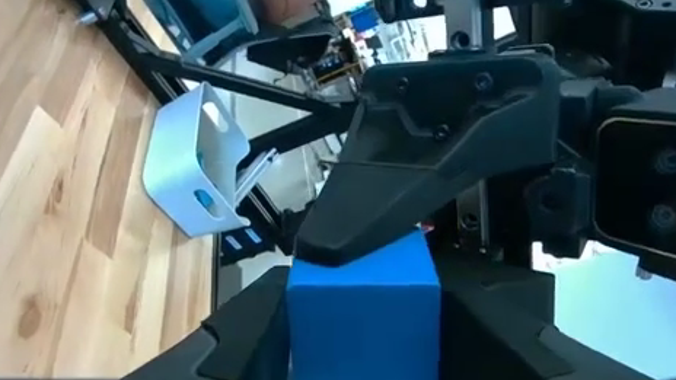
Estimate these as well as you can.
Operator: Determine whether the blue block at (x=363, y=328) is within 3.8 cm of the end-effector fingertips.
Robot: Yes.
